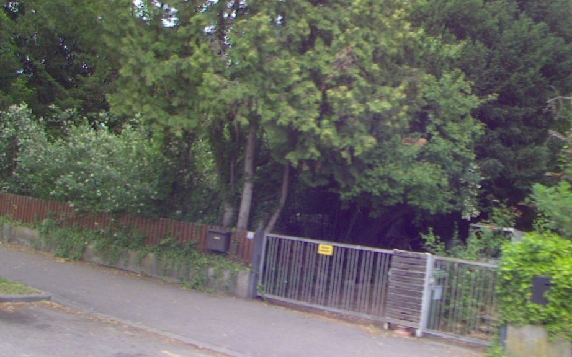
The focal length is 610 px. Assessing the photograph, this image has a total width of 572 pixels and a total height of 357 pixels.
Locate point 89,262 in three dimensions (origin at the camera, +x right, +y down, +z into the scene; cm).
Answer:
(-391, 164, 1264)

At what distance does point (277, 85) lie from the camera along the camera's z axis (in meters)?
8.97

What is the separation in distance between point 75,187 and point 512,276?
899 cm

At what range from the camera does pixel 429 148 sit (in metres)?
10.8

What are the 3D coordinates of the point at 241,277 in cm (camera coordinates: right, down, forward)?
(-73, 160, 1029)

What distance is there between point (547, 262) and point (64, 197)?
10.1 meters

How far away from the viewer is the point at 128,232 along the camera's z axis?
477 inches

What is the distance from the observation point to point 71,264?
1210 cm

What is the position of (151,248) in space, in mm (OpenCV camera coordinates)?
(-2484, 1273, 11661)

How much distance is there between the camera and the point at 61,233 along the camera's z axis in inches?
515

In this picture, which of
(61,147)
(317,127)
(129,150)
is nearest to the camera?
(317,127)

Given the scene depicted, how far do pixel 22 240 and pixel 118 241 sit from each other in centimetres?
323

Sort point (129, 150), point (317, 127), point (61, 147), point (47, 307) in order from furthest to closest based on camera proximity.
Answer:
point (61, 147), point (129, 150), point (317, 127), point (47, 307)

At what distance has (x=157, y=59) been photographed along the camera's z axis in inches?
383

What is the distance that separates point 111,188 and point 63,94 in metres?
6.15

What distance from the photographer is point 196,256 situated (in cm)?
1097

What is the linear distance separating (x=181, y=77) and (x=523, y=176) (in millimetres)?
9482

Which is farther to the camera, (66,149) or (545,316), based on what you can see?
(66,149)

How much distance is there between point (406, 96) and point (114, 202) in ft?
20.0

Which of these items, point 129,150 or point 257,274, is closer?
point 257,274

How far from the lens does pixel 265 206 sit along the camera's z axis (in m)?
11.0

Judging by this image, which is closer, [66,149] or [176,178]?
[176,178]

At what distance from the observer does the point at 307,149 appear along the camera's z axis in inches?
371
